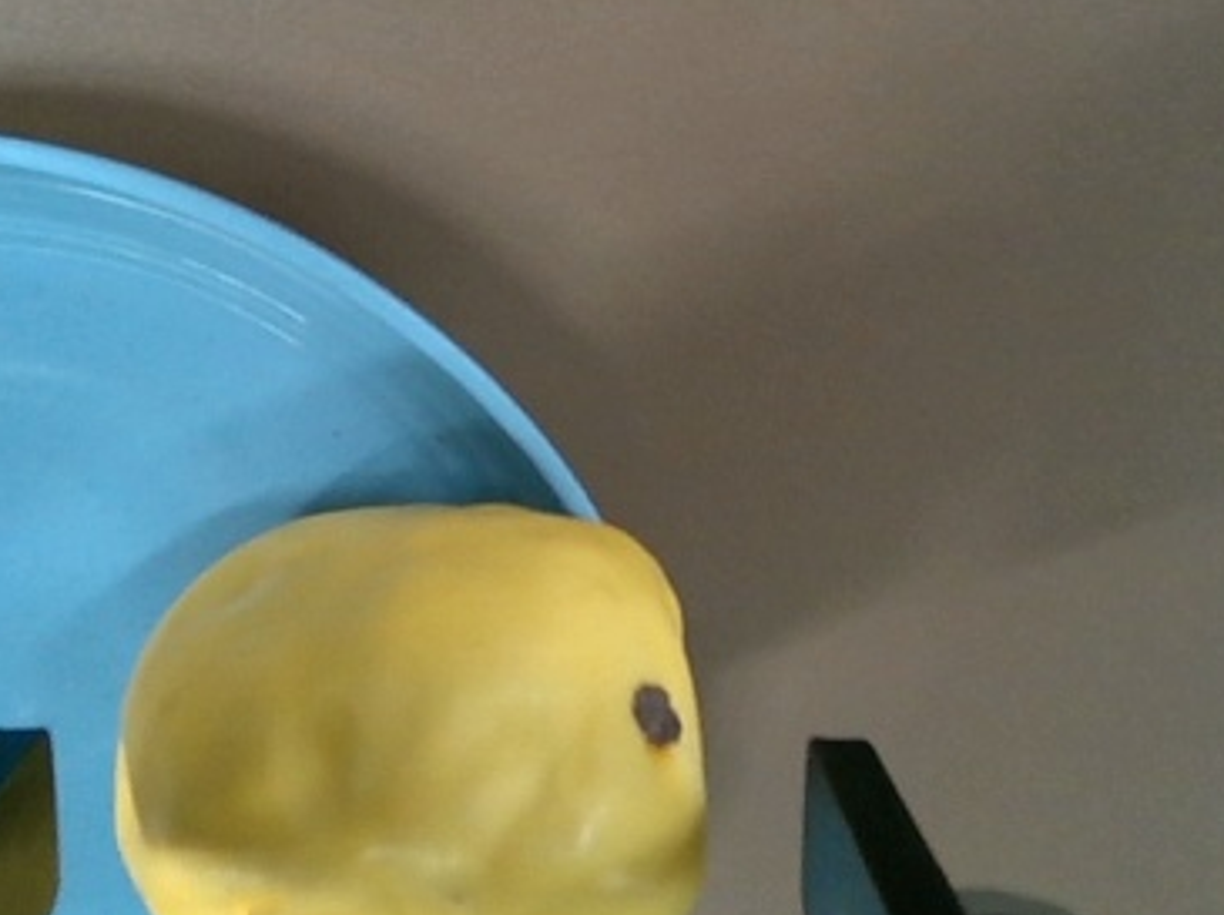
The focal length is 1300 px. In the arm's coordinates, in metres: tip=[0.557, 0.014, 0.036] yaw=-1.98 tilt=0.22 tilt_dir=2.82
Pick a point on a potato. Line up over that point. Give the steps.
Potato: pixel (417, 769)
Going straight down, the gripper lands at: (442, 765)
Gap right in the image ≈ -0.002 m
Gap up in the image ≈ 0.019 m
Image right, in the arm's axes = (cos(yaw), sin(yaw)) = (cos(-1.98), sin(-1.98)) = (-0.398, -0.917)
Image up, in the arm's axes = (-sin(yaw), cos(yaw)) = (0.917, -0.398)
Move = gap right * image right + gap up * image up = -0.002 * (-0.398, -0.917) + 0.019 * (0.917, -0.398) = (0.018, -0.006) m
New position = tip + move = (0.557, 0.014) + (0.018, -0.006) = (0.575, 0.008) m
Distance to move = sqrt(0.018^2 + (-0.006)^2) = 0.019 m
Lined up before the move (within 0.02 m)? 0.019 < 0.02, so yes
